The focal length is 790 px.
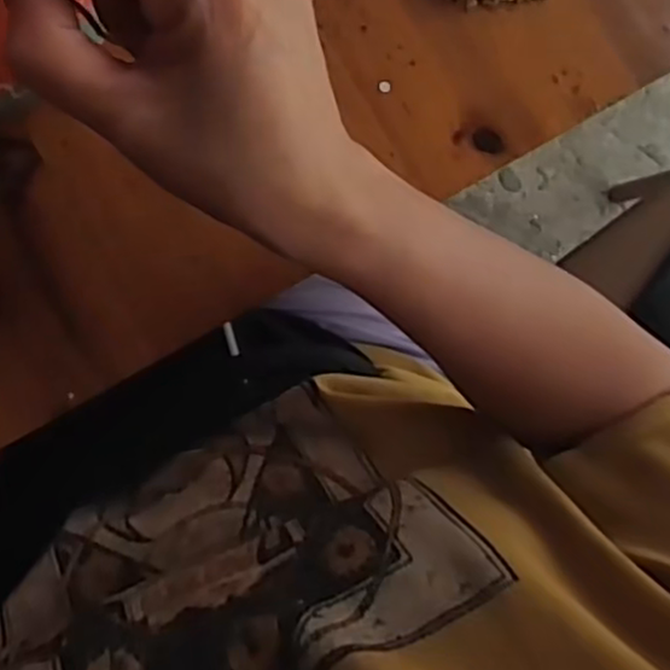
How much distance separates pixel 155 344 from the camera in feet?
1.20

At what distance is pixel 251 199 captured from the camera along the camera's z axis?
9.20 inches

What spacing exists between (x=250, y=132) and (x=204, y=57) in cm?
2.6

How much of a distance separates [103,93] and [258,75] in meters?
0.04

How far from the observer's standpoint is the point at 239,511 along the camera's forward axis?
35.4 cm

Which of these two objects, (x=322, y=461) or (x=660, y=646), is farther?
(x=322, y=461)

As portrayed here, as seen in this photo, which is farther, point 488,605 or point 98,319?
point 98,319

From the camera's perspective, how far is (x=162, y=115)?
0.21 meters

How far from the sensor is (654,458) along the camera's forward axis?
1.036 feet

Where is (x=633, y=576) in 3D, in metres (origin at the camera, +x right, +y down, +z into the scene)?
(0.094, 0.074, 0.272)

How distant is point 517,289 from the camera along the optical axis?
30.3 centimetres

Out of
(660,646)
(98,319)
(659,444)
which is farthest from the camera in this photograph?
(98,319)

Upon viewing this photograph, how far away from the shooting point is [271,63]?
210mm

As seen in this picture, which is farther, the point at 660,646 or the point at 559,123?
the point at 559,123

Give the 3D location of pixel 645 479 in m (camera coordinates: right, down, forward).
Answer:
(0.115, 0.051, 0.311)

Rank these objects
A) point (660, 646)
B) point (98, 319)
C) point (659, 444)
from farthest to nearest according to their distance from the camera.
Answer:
point (98, 319)
point (659, 444)
point (660, 646)

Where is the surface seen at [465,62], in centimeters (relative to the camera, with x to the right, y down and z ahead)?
(6.3, -13.3, 36.9)

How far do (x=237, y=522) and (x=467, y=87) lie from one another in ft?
0.73

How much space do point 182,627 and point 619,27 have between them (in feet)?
1.09

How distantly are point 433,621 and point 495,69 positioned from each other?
24.5 centimetres

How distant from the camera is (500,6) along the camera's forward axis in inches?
14.46

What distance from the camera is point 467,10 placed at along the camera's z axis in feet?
1.20

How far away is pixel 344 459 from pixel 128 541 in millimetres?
99
